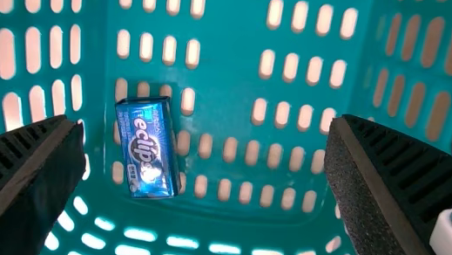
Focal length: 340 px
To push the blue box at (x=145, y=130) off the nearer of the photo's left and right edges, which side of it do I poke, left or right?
right
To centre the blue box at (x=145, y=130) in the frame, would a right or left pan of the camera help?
left
